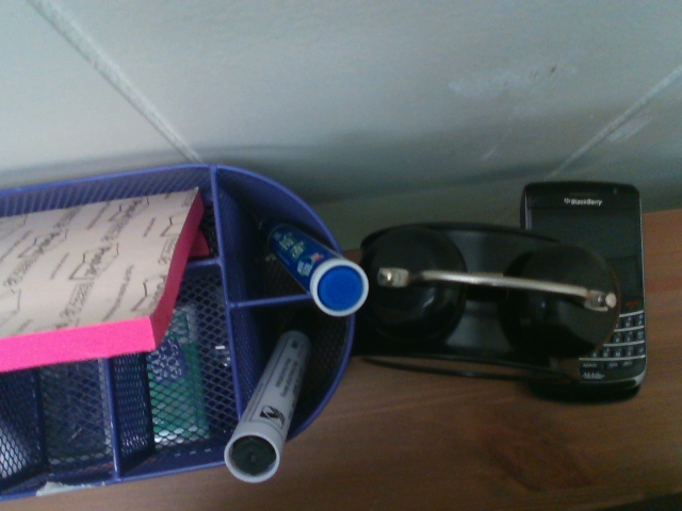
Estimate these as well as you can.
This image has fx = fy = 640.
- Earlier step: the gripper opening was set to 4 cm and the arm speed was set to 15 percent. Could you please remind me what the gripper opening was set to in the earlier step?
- 4 cm
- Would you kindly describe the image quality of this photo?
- The photo is somewhat soft and grainy, with fairly dim lighting.
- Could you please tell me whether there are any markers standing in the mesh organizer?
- Yes, there are markers in the mesh organizer.
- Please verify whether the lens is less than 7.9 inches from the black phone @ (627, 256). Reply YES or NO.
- NO
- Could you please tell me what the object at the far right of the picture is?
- A BlackBerry phone
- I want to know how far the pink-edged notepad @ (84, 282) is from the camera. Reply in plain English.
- 8.2 inches.
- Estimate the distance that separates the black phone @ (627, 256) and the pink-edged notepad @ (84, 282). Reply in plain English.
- ~10.0 inches
